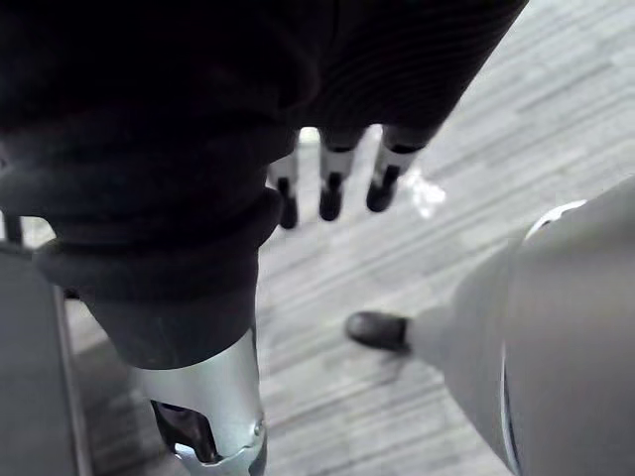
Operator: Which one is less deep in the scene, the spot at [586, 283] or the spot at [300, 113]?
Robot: The spot at [300, 113].
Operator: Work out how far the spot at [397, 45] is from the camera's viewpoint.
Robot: 65 mm.
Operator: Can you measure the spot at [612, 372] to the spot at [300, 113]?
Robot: 185 mm.
